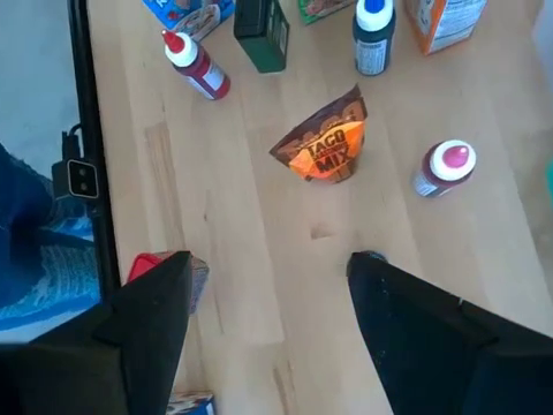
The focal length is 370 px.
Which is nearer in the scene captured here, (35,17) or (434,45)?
(434,45)

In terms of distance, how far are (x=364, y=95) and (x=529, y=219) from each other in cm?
18.6

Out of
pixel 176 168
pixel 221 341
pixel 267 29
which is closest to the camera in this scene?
pixel 267 29

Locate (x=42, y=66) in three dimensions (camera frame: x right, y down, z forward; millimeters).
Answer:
(-1044, -630, 1552)

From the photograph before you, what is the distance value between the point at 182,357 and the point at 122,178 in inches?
8.88

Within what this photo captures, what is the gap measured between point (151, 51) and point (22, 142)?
4.801 ft

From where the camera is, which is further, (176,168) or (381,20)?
(176,168)

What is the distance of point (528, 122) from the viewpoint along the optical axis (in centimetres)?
35.5

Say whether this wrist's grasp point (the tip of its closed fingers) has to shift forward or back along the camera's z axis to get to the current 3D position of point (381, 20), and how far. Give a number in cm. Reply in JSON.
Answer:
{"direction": "forward", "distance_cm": 19.1}

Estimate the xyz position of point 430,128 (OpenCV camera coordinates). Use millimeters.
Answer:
(146, -76, 373)

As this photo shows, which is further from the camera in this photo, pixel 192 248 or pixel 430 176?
pixel 192 248

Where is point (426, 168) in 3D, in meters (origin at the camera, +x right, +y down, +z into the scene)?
(0.114, -0.030, 0.299)

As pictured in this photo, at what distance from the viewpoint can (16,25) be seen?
1.607 m

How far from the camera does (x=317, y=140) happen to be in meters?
0.304

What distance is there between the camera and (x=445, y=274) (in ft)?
1.178

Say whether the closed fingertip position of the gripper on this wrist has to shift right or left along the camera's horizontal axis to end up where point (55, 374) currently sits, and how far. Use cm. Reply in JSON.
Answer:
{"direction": "left", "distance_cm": 2.4}

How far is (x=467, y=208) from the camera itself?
360mm

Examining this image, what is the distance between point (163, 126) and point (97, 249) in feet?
0.568

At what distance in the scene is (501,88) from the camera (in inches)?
14.25

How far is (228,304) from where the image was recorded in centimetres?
40.2

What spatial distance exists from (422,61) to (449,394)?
0.375 meters

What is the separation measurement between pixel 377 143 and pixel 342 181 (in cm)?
5.0

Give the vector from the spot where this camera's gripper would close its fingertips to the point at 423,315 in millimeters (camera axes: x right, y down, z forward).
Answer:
(28, 3, -36)

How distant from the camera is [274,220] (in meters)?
0.399

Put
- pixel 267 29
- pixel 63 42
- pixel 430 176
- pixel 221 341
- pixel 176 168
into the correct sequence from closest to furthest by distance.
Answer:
1. pixel 430 176
2. pixel 267 29
3. pixel 221 341
4. pixel 176 168
5. pixel 63 42

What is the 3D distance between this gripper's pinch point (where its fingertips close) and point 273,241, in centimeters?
28.8

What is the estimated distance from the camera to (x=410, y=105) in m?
0.378
